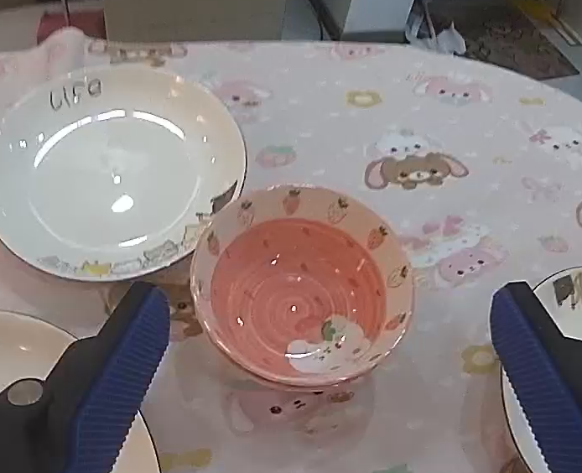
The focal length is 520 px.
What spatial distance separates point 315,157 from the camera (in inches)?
16.59

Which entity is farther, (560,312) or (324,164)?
(324,164)

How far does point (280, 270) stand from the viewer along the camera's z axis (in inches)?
13.13

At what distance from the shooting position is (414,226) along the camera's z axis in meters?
0.39

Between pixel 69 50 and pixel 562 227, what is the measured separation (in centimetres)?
47.3

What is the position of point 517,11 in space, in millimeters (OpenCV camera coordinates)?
(1023, -995, 2006)

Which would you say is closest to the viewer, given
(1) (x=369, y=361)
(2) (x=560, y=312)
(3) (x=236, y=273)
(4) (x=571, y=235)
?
(1) (x=369, y=361)

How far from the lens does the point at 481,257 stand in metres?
0.39

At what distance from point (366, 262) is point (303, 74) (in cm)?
23.5

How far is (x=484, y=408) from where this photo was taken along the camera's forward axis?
1.043 feet

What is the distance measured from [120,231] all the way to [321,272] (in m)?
0.14

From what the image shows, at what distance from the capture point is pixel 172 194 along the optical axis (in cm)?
38.1

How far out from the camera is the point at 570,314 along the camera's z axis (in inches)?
14.00

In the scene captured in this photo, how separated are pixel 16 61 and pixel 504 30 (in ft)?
6.51

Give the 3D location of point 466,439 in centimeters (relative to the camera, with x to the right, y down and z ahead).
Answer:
(11.0, 13.6, 30.5)

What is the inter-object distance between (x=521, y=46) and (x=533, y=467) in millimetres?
1975

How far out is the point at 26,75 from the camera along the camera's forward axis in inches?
16.53

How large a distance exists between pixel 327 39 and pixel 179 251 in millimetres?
1514

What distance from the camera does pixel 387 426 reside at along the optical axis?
30.7cm

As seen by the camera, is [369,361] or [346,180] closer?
[369,361]

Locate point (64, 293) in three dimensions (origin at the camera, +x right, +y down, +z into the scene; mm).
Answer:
(-151, 42, 322)

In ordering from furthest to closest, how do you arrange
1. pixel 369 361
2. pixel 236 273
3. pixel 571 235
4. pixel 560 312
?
pixel 571 235
pixel 560 312
pixel 236 273
pixel 369 361
